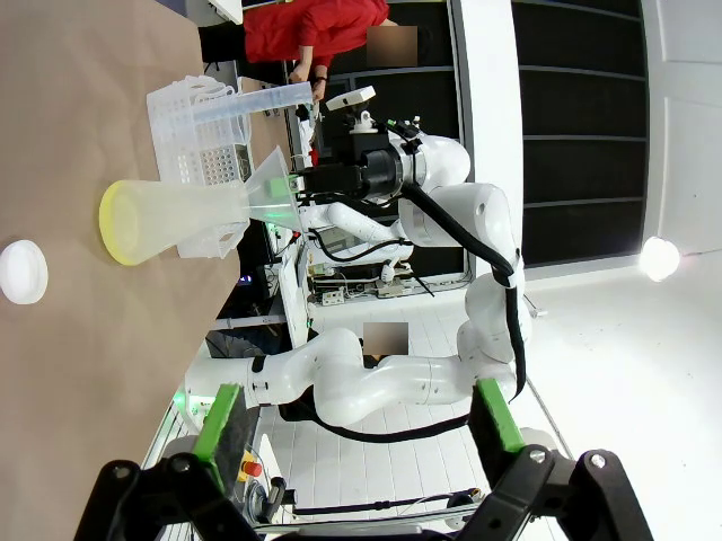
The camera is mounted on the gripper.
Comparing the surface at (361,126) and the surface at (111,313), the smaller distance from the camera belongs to the surface at (111,313).
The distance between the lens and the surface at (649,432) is 253.1 centimetres.
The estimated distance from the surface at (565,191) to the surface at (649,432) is 322.4 centimetres.
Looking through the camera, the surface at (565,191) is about 470.9 centimetres away.
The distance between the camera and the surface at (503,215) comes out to 55.2 centimetres.
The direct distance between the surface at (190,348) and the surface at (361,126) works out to 42.3 centimetres.
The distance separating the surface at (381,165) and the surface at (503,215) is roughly 19.2 centimetres.
